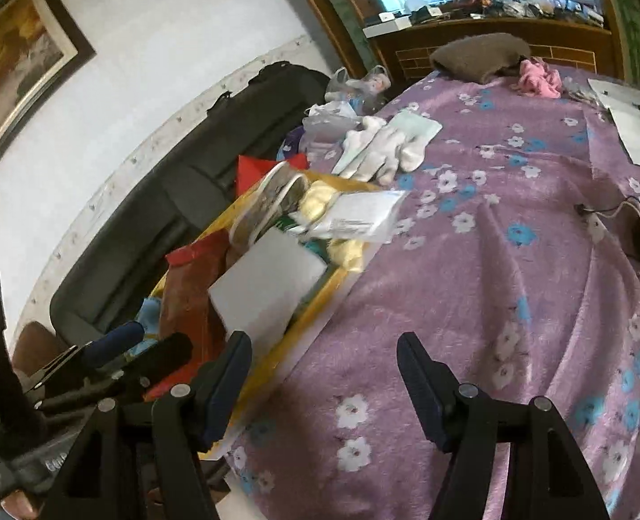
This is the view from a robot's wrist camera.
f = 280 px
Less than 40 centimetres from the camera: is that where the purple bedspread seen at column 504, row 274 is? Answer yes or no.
yes

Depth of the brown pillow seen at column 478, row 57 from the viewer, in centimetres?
approx. 35.6 centimetres

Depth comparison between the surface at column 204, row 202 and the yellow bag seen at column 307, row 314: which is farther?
the surface at column 204, row 202

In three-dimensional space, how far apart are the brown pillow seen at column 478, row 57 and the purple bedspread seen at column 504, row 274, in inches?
approx. 18.5 inches

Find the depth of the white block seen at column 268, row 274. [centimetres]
approx. 17.8 centimetres

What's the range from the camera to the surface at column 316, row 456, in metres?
approx. 0.152 metres

